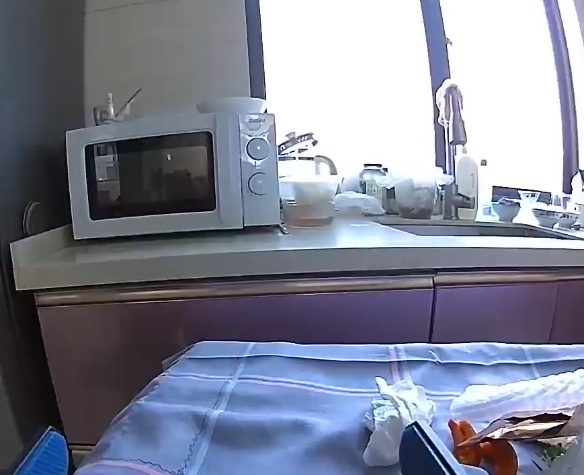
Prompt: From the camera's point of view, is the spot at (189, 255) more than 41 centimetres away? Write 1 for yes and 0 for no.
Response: 1

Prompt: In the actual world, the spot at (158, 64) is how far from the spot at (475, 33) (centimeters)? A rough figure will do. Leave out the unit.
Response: 124

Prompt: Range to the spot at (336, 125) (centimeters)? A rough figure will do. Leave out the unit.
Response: 137

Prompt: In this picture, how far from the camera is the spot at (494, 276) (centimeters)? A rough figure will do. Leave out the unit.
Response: 76

